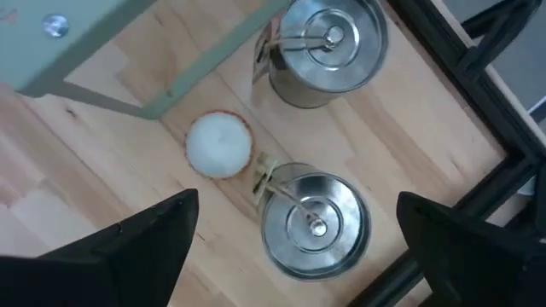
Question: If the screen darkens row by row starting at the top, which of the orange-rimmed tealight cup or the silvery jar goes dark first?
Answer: the orange-rimmed tealight cup

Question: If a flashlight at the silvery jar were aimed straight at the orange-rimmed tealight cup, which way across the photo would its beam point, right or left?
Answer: left

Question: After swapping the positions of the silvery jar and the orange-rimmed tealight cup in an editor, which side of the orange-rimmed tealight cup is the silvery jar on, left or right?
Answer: left

